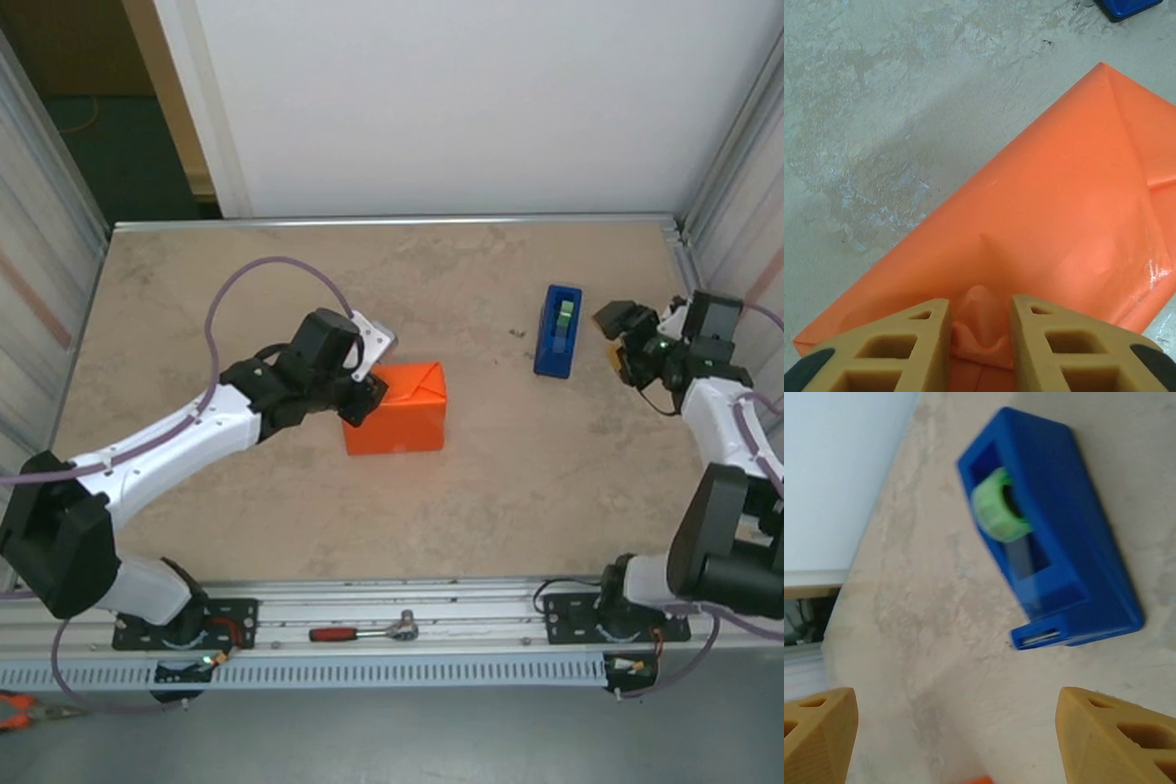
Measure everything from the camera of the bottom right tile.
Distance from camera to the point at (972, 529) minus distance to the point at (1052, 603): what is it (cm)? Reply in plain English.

The depth gap between the point at (1052, 603) and the farther point at (972, 529) is 13.2 centimeters.

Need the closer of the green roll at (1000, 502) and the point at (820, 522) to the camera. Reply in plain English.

Of the green roll at (1000, 502) and the point at (820, 522), the camera is closer to the green roll at (1000, 502).

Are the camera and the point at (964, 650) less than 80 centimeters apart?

Yes.

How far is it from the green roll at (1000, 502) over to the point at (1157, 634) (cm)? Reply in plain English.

distance from the green roll at (1000, 502) to the point at (1157, 634) is roughly 12.4 centimeters

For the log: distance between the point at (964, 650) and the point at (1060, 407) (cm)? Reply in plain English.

distance from the point at (964, 650) to the point at (1060, 407) is roughly 24.7 centimeters

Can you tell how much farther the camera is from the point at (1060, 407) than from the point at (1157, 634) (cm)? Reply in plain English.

The point at (1060, 407) is more remote from the camera than the point at (1157, 634) by 4.1 centimeters.

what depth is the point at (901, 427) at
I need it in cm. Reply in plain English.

The point at (901, 427) appears at a camera distance of 50.7 centimeters.

